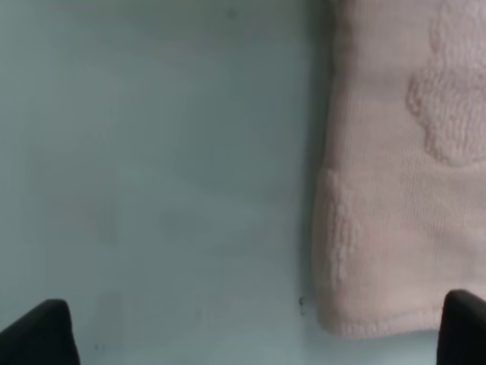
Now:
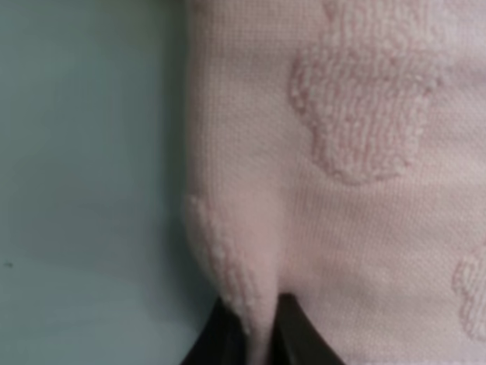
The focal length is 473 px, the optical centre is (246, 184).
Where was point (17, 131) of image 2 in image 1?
[165, 129]
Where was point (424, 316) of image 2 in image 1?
[464, 264]
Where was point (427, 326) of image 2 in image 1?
[467, 272]
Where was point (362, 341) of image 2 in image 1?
[417, 284]
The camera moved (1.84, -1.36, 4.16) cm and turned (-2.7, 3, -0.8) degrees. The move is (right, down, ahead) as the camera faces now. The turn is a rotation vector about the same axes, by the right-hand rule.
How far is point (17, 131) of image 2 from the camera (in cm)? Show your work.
In image 1: (165, 129)
Lens distortion: small
Corrected for the turn = (165, 129) rotated by (2.7, -3, 0.8) degrees = (140, 104)
Disparity in x = 140 - 17 = 123 px
Pixels from centre = 140 - 246 = -106 px
Depth = (focal length * move right - pixels from centre * move ahead) / disparity = (473 * 1.84 - (-106) * 4.16) / 123 = (870.32 - (-440.96)) / 123 = 1311.28 / 123 = 10.7 cm
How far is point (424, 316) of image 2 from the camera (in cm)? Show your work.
In image 1: (464, 264)
Lens distortion: small
Corrected for the turn = (464, 264) rotated by (2.7, -3, 0.8) degrees = (432, 242)
Disparity in y = 242 - 316 = -74 px
Pixels from centre = 242 - 184 = 58 px
Depth = (focal length * move down - pixels from centre * move ahead) / disparity = (473 * (-1.36) - 58 * 4.16) / (-74) = (-643.28 - 241.28) / (-74) = -884.56 / (-74) = 12.0 cm
